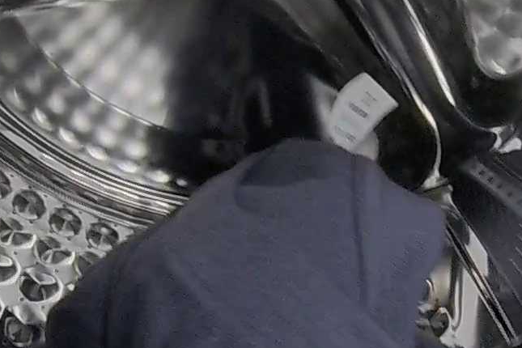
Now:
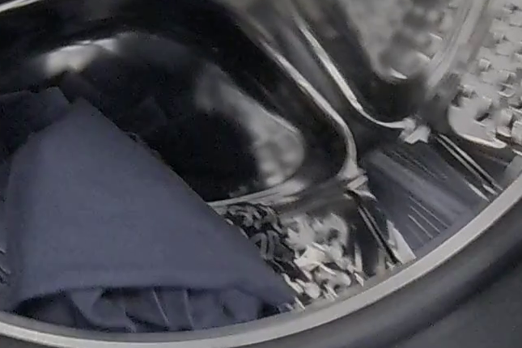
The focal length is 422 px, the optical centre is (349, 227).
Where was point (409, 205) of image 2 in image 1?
[515, 232]
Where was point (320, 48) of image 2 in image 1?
[419, 27]
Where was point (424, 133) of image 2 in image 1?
[520, 141]
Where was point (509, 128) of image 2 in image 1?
out of view
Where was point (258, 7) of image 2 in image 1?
out of view
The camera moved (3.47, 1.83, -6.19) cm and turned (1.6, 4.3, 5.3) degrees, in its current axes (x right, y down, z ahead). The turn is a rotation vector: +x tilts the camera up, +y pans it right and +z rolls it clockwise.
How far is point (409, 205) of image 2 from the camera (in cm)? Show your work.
Same point in image 1: (515, 232)
Lens distortion: too large to triangulate
Depth by eye ≈ 31.7 cm
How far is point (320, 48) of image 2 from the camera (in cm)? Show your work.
Same point in image 1: (419, 27)
Lens distortion: too large to triangulate
Depth by eye ≈ 31.8 cm
